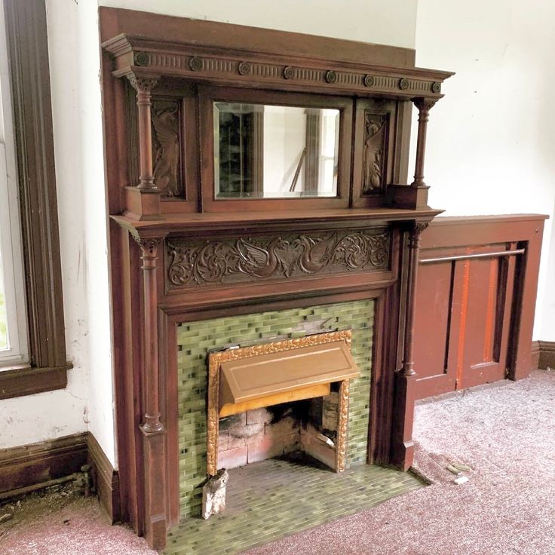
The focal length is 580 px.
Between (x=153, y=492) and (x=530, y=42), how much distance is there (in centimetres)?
298

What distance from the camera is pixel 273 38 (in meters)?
2.05

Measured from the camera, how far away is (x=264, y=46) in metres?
2.03

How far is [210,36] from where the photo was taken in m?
1.94

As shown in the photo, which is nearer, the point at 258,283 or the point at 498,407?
the point at 258,283

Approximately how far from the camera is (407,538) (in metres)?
2.12

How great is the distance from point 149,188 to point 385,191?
1.07 meters

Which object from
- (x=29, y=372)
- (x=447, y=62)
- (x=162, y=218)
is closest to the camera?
(x=162, y=218)

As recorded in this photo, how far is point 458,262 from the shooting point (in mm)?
3166

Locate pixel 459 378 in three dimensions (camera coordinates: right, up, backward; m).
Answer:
(1.06, -0.59, -3.34)

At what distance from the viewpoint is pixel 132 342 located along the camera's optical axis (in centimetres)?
198

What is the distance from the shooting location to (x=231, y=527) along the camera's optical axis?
2.16 meters

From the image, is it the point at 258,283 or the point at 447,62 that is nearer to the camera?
the point at 258,283

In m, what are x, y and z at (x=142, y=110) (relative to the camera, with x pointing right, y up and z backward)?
(-0.42, 0.51, -1.77)

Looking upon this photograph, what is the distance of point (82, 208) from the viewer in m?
2.23

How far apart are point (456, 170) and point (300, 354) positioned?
1454 millimetres

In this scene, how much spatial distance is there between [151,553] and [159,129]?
1.47 meters

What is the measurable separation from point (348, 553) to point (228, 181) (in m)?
1.39

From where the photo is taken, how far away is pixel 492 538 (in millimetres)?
2137

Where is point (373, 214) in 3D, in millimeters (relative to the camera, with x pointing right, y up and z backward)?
(365, 239, -2186)

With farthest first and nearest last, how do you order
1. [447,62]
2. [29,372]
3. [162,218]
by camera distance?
1. [447,62]
2. [29,372]
3. [162,218]

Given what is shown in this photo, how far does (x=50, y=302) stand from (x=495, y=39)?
2575mm

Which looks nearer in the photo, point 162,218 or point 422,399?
point 162,218
